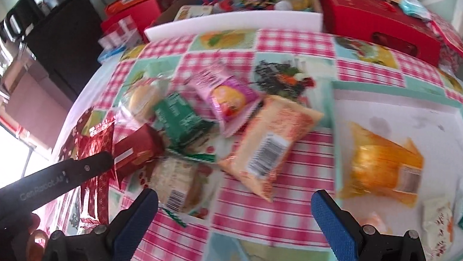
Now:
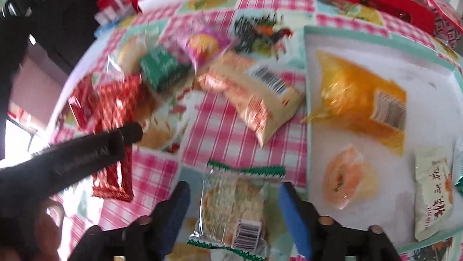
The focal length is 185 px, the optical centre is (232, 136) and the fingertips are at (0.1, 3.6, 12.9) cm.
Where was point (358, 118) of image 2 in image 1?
[382, 190]
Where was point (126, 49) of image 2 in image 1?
[138, 91]
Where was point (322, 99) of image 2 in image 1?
[353, 173]
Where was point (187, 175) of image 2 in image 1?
[220, 241]
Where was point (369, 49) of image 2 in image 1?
[387, 100]
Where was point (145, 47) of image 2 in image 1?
[159, 91]
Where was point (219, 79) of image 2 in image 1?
[249, 142]
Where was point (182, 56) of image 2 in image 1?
[201, 106]
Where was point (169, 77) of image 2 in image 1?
[191, 134]
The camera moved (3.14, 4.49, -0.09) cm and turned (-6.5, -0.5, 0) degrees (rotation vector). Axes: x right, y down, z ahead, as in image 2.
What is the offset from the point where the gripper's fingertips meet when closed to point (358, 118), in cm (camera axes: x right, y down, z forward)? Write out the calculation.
In image 1: (382, 190)
Lens distortion: too large to triangulate
Estimated depth ≈ 11.2 cm
Right of the camera ≈ 9.1 cm
Down from the camera ≈ -1.3 cm
From the fingertips = (right, down, depth) − fingertips = (9.1, -1.3, 11.2) − (0.1, 3.6, 12.9) = (9.0, -4.9, -1.7) cm
Is that point where the fingertips would close? no
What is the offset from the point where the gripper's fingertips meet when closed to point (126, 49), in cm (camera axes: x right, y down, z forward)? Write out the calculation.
In image 1: (138, 91)
Lens distortion: too large to triangulate
Estimated depth ≈ 21.0 cm
Right of the camera ≈ -15.2 cm
Down from the camera ≈ -12.4 cm
From the fingertips = (right, down, depth) − fingertips = (-15.2, -12.4, 21.0) − (0.1, 3.6, 12.9) = (-15.3, -16.0, 8.1) cm
Is that point where the fingertips would close? no
